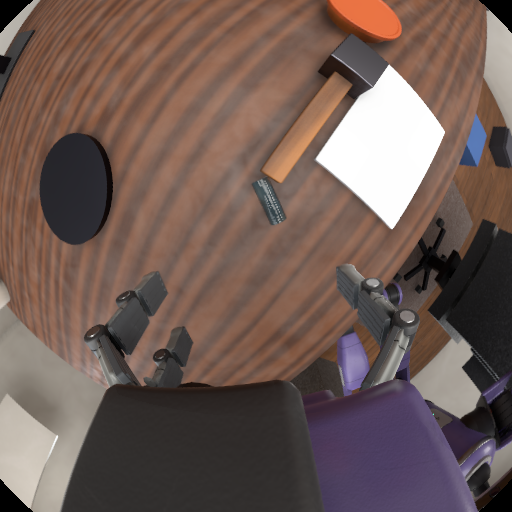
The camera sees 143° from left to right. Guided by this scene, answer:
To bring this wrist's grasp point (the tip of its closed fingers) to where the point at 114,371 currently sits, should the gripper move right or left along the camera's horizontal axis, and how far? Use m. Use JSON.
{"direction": "left", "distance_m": 0.050}

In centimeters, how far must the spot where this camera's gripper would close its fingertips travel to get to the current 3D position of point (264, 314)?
17.7

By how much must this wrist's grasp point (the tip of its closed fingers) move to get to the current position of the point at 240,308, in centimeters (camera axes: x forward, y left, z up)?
(15.9, 2.3, -5.1)

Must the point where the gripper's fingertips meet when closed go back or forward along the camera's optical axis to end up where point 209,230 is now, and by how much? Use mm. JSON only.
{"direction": "forward", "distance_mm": 111}

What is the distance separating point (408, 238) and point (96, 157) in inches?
19.43

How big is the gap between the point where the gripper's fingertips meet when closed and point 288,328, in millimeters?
209

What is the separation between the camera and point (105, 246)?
262 millimetres

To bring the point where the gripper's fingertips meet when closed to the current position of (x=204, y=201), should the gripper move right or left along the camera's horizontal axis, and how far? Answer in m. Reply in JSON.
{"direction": "left", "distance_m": 0.064}

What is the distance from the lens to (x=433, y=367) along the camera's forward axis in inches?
64.96

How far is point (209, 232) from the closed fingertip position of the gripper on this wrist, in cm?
14.1

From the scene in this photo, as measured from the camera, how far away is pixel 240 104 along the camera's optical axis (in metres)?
0.20

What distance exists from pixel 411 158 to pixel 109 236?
0.47 meters

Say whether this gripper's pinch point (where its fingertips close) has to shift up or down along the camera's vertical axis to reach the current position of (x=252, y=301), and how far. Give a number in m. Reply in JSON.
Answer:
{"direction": "down", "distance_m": 0.039}

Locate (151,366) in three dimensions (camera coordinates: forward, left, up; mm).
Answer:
(368, 232, -246)

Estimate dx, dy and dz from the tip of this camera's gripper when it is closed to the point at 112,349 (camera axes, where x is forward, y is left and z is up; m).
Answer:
(-0.084, 0.061, -0.010)

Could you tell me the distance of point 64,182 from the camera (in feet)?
0.67

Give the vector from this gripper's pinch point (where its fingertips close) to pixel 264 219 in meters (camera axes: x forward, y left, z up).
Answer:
(0.108, -0.012, 0.077)

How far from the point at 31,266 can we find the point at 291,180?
22.75 inches

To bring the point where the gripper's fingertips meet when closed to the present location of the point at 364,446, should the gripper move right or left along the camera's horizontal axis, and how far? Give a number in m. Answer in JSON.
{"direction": "right", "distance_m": 0.021}

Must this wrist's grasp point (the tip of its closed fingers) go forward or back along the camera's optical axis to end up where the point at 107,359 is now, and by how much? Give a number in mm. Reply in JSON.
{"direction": "back", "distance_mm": 92}
